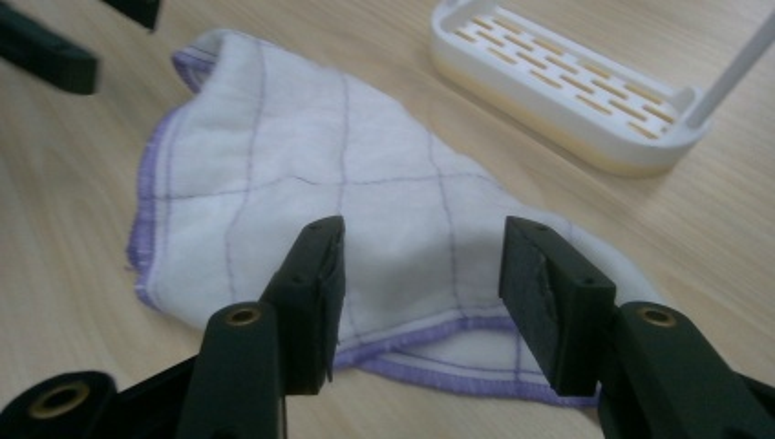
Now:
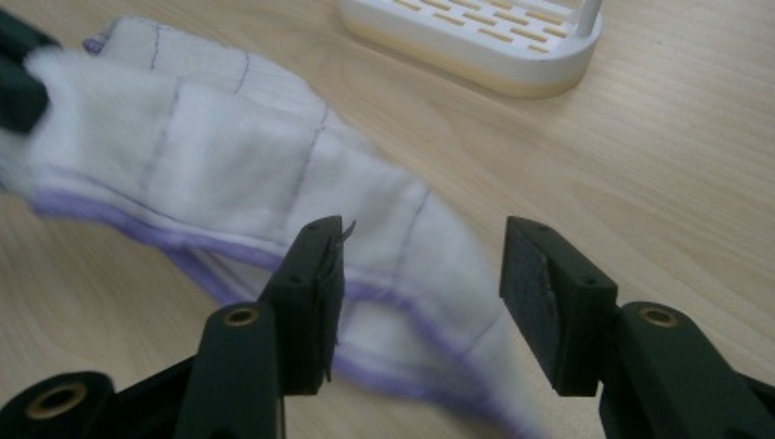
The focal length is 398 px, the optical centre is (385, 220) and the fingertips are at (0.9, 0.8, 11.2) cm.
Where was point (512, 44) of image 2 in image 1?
[611, 118]
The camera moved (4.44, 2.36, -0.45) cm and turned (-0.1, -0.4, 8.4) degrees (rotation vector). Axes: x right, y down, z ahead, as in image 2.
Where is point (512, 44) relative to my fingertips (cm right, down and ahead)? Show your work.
In image 1: (611, 118)
Lens distortion: small
With the camera's turn undone = (611, 118) rotated by (0.1, 0.4, -8.4) degrees = (597, 85)
Parallax in x = 597 - 512 = 85 px
Pixels from centre = 597 - 385 = 212 px
Depth = (focal length · move right - pixels from centre · move ahead) / parallax = (398 · 4.44 - 212 · (-0.45)) / 85 = (1767.12 - (-95.4)) / 85 = 1862.52 / 85 = 21.9 cm
Right of the camera = (x - centre x) · depth / focal length = (512 - 385) · 21.9 / 398 = 7.0 cm
Down from the camera = (y - centre y) · depth / focal length = (44 - 220) · 21.9 / 398 = -9.7 cm
Offset = (right, down, depth) - fingertips = (7.0, -9.7, 21.9) - (0.9, 0.8, 11.2) = (6.1, -10.5, 10.7) cm
Would the fingertips close on that exact spot? no
